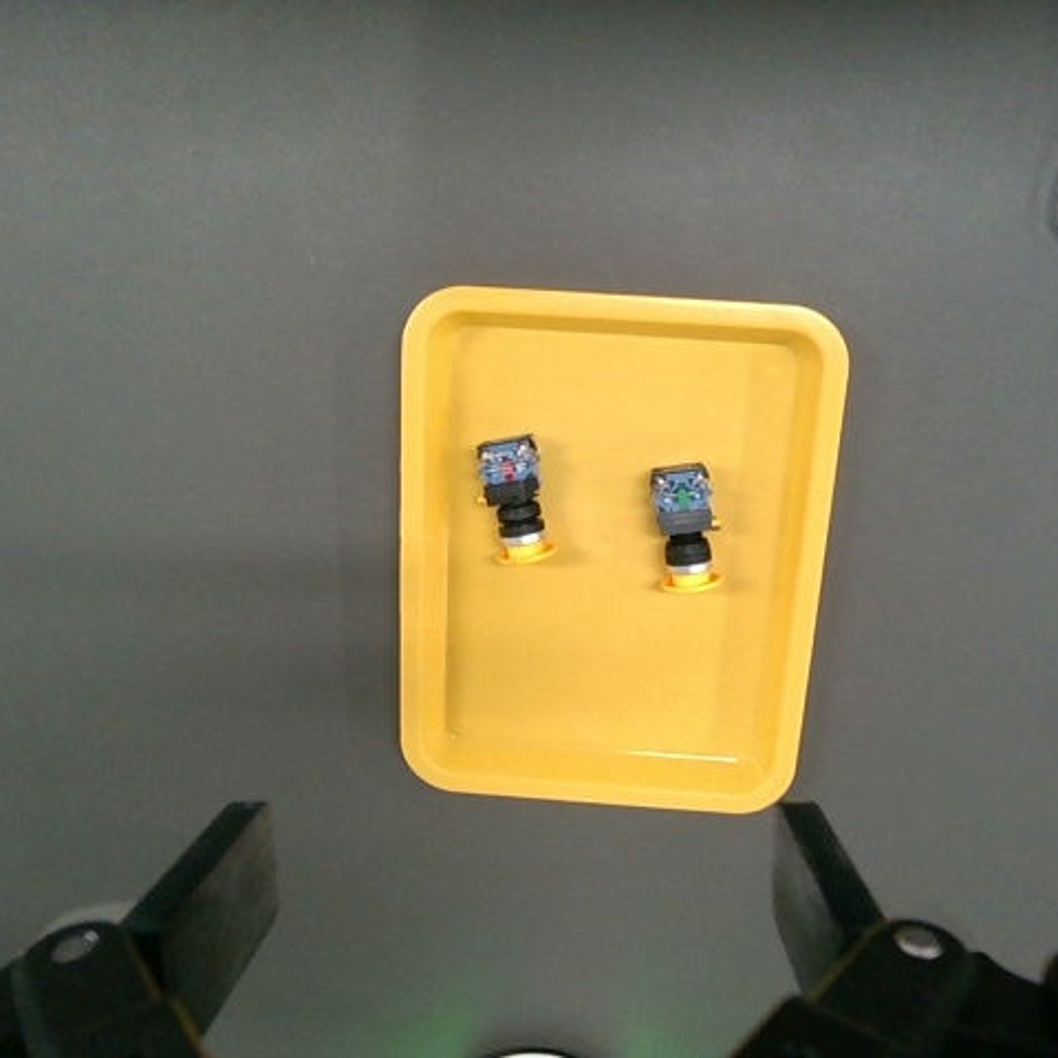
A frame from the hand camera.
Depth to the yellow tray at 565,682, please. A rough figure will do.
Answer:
59 centimetres
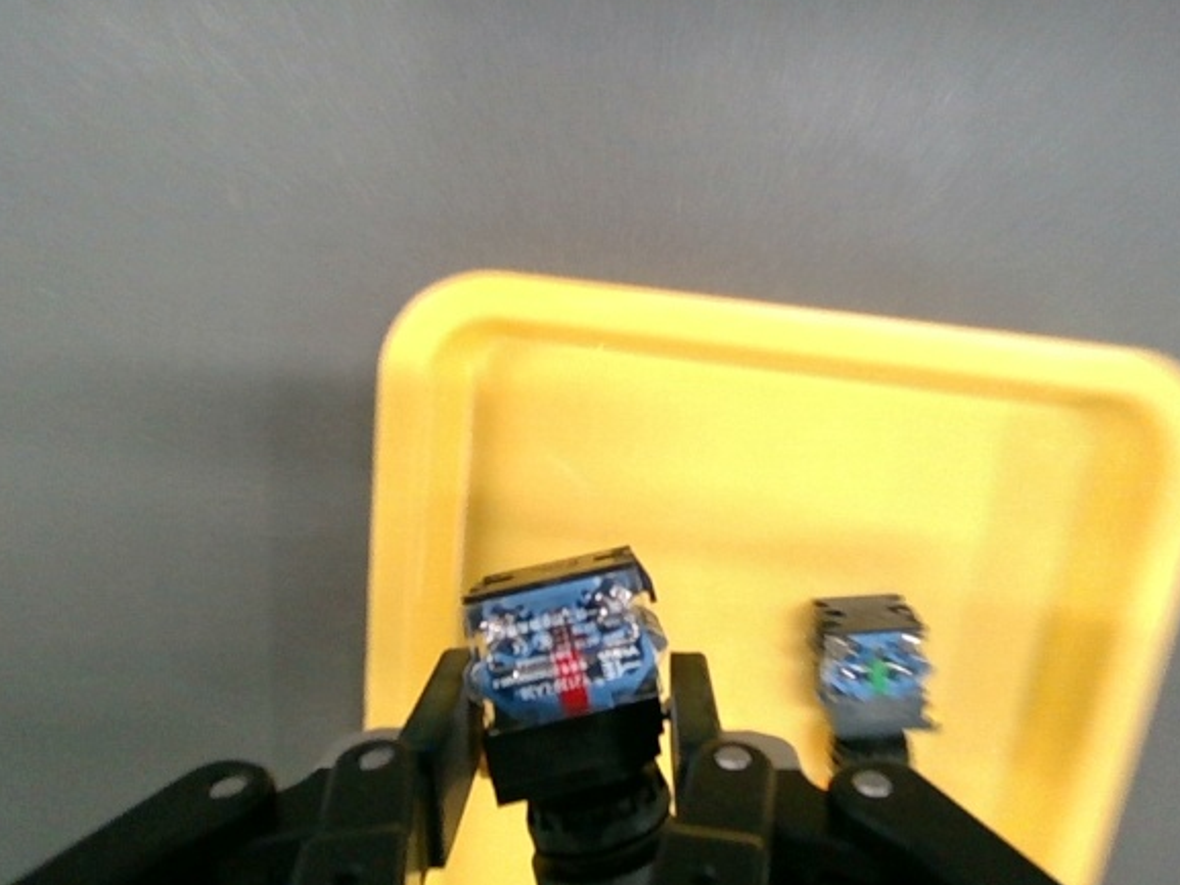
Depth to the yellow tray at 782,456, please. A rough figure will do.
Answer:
28 centimetres
